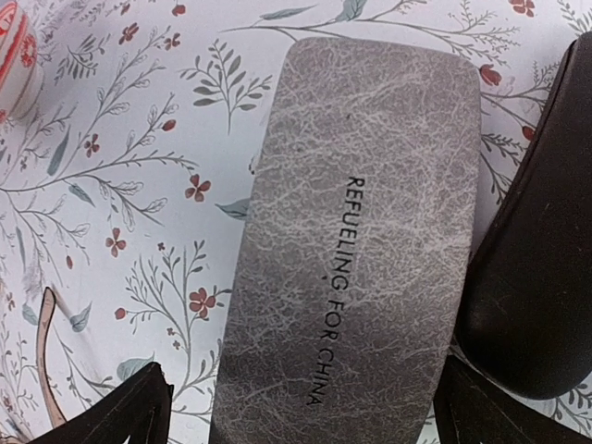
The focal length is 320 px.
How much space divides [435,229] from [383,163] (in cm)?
2.3

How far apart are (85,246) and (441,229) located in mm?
169

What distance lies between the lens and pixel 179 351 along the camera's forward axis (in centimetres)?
12.7

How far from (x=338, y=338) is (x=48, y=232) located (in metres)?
0.185

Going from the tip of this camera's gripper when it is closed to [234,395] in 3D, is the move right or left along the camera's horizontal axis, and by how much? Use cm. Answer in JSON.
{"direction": "left", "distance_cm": 2.1}

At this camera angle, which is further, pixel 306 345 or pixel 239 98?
pixel 239 98

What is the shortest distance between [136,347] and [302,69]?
142mm

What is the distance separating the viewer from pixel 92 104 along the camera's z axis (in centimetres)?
15.9

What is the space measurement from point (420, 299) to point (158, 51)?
0.179 metres

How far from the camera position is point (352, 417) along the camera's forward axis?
77 mm

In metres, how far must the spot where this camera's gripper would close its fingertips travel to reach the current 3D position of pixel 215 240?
0.067

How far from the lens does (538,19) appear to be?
0.108 metres

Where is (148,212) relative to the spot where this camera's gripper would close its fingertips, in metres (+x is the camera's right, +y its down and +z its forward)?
(-0.072, -0.056, 0.045)

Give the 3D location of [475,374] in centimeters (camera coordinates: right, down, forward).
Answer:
(5.2, 4.5, 7.5)

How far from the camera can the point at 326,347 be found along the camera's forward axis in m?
0.082

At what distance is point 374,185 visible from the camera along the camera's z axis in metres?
0.084

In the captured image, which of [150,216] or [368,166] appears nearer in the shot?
[368,166]

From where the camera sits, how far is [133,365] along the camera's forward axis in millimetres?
132

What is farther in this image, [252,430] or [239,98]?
[239,98]

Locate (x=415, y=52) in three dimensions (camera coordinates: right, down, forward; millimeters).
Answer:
(37, -53, 85)

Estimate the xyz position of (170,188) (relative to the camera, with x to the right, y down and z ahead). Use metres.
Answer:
(-0.058, -0.015, 0.137)

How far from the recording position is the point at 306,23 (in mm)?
133

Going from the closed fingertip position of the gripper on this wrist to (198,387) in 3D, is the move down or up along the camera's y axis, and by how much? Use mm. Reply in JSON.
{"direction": "down", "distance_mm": 23}

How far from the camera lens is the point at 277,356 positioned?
0.084 metres

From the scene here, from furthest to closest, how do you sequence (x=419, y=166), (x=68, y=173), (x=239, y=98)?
(x=68, y=173) → (x=239, y=98) → (x=419, y=166)

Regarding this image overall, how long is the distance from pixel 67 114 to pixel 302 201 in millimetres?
185

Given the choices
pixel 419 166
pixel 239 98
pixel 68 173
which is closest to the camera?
pixel 419 166
